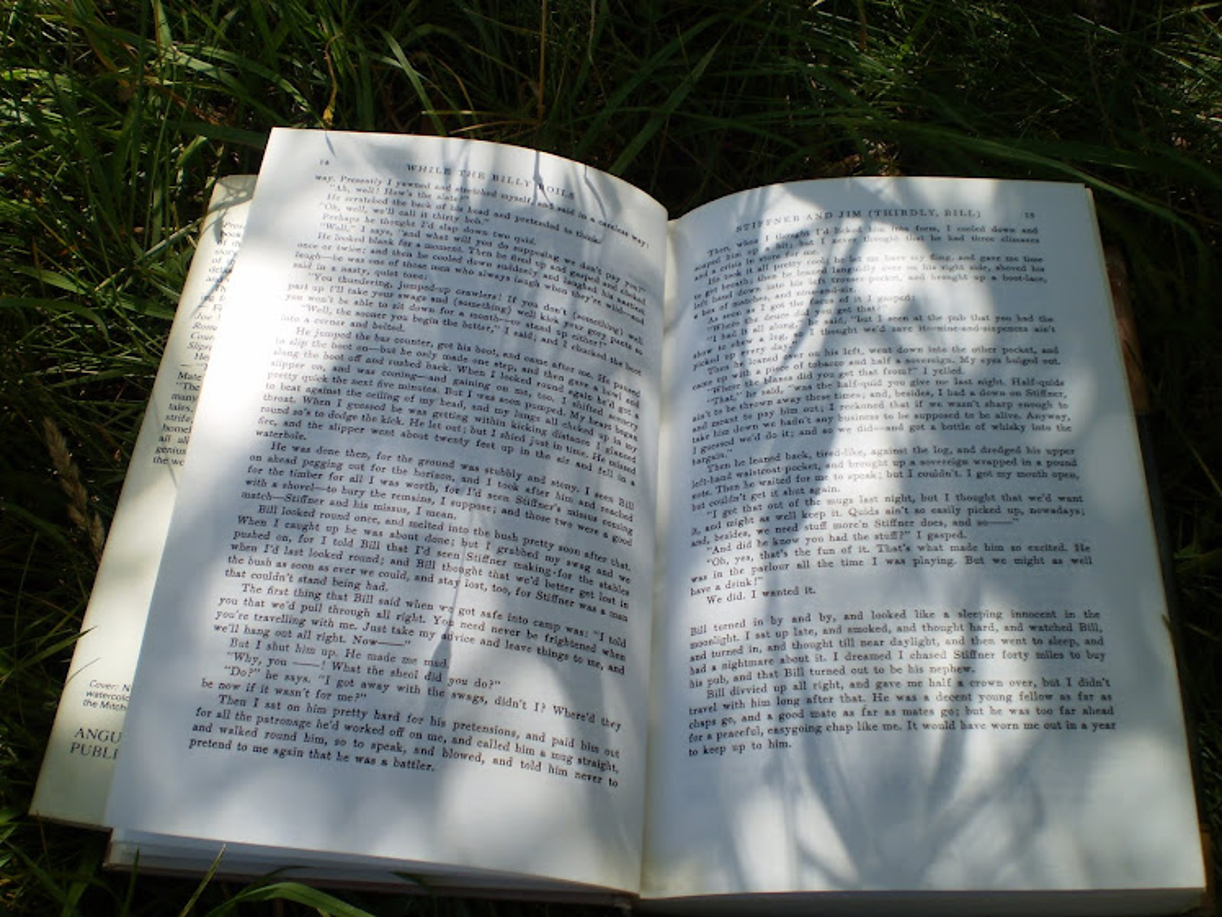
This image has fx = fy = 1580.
Input: Compute the norm of the vector from the open book at pixel [639, 548] to the right-hand page at pixel [905, 556].
A: 4.6 centimeters
B: 11.4 centimeters
C: 7.3 centimeters
D: 2.9 centimeters
Output: C
Input: Do you know how wide the left-hand page at pixel [415, 523] is?
A: 20.6 centimeters
B: 7.7 centimeters
C: 12.6 centimeters
D: 4.7 centimeters
Output: C
Input: Could you tell me whether the right-hand page at pixel [905, 556] would fit into a gap 8.7 centimeters wide?
A: No
B: Yes
Output: A
Input: Let me know the depth of the right-hand page at pixel [905, 556].
A: 20.9 centimeters
B: 10.3 centimeters
C: 5.1 centimeters
D: 42.5 centimeters
Output: D
Input: Length of the open book (longest side)?
A: 28.2 centimeters
B: 13.3 centimeters
C: 60.0 centimeters
D: 6.2 centimeters
Output: A
Input: So how long's the left-hand page at pixel [415, 523]?
A: 19.4 centimeters
B: 39.4 centimeters
C: 80.0 centimeters
Output: A
Input: how big is the right-hand page at pixel [905, 556] lengthwise
A: 19.1 centimeters
B: 41.6 centimeters
Output: A
